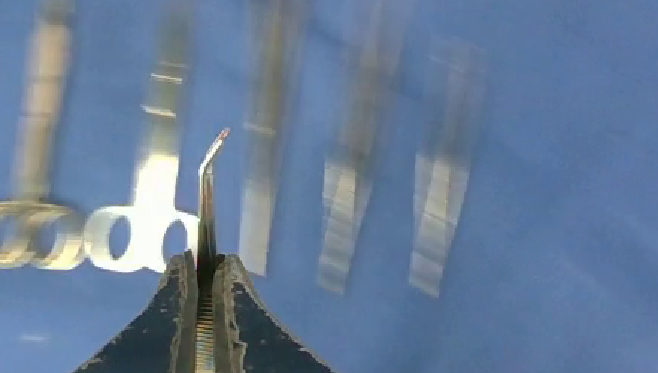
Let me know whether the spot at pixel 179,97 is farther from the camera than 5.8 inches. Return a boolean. true
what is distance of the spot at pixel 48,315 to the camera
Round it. ~11 inches
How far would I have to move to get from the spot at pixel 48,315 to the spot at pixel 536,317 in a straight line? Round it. ~8 inches
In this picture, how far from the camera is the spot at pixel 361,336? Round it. ~10 inches
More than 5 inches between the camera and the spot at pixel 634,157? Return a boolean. true
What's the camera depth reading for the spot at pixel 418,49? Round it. ~11 inches
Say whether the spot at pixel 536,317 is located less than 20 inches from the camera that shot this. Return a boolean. true
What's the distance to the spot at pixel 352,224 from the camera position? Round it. ~11 inches
